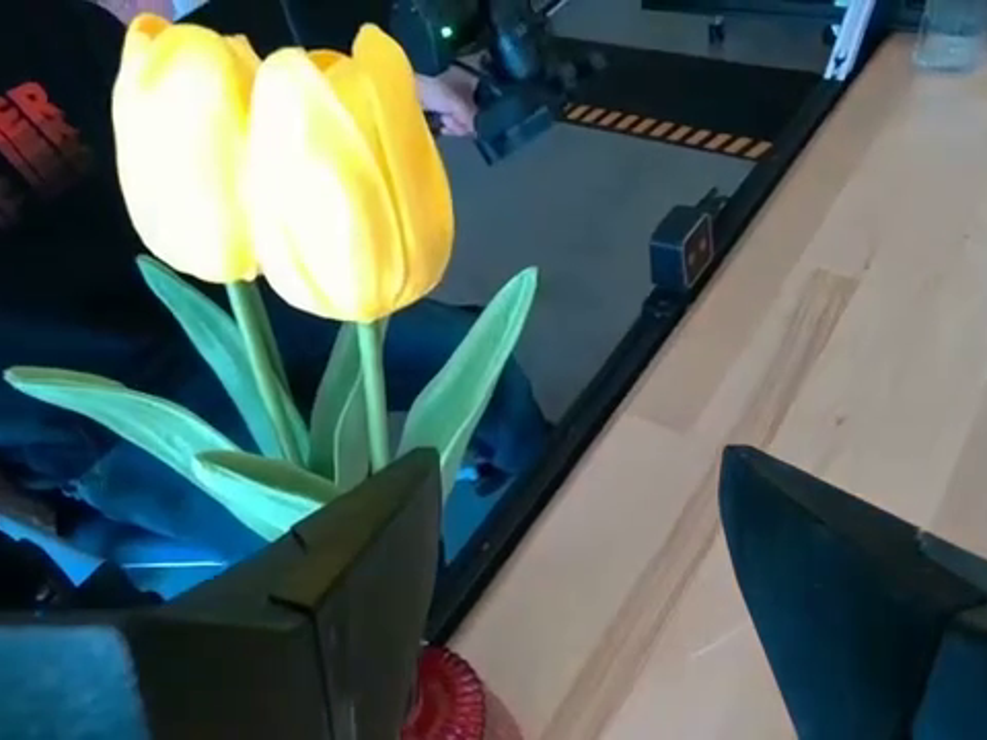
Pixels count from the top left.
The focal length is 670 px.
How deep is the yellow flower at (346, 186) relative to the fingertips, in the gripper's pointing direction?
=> About 16 millimetres along the axis.
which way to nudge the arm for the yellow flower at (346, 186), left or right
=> Left for the yellow flower at (346, 186).
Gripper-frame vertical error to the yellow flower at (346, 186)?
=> Shift 45 millimetres up.
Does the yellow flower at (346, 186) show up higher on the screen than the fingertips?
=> Yes.
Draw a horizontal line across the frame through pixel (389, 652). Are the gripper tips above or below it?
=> In the frame, the gripper tips are above pixel (389, 652).
